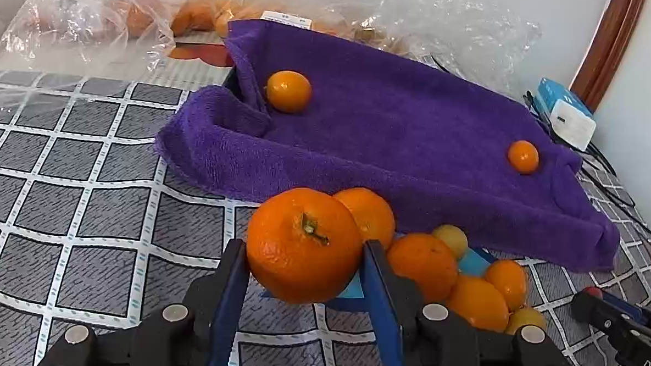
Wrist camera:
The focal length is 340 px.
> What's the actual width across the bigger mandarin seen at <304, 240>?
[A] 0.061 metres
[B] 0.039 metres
[B] 0.039 metres
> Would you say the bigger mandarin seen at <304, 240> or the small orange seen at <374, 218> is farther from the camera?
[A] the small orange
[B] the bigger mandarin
[A] the small orange
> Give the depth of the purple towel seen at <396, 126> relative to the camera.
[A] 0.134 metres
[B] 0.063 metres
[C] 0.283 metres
[C] 0.283 metres
